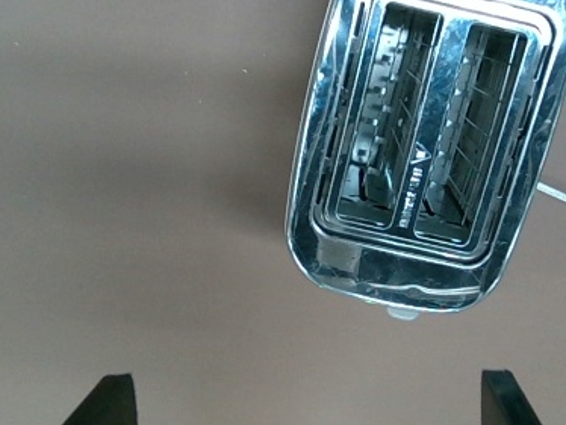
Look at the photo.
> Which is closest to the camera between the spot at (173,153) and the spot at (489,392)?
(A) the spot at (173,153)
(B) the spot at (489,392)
B
